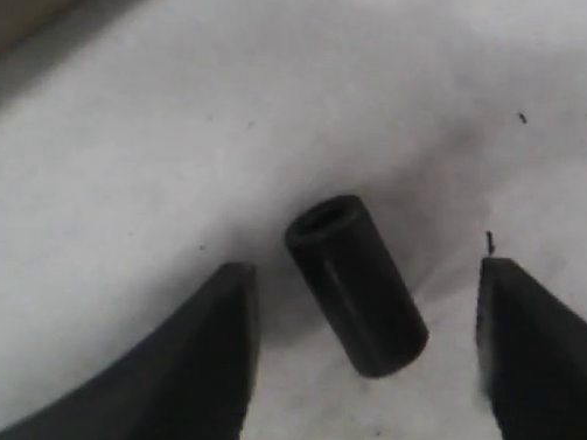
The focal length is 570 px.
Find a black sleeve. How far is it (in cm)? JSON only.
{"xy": [356, 286], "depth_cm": 12.0}
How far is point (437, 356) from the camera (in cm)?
14.5
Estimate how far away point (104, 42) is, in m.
0.12
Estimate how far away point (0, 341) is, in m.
0.12
